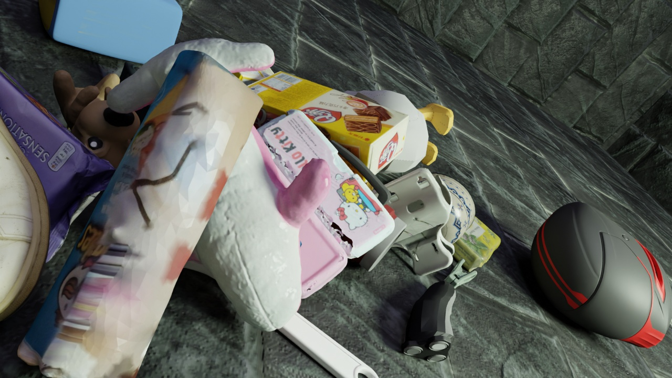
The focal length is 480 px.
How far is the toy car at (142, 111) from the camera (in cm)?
59.9
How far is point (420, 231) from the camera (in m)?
0.634
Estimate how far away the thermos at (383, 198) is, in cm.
61.6
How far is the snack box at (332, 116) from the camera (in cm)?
69.2
